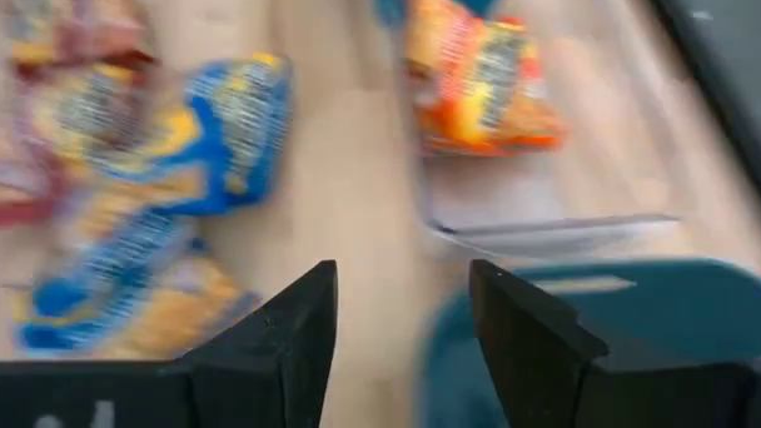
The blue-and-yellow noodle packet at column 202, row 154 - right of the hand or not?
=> Nope
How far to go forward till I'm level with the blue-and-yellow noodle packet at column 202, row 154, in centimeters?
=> About 17.6cm along the axis.
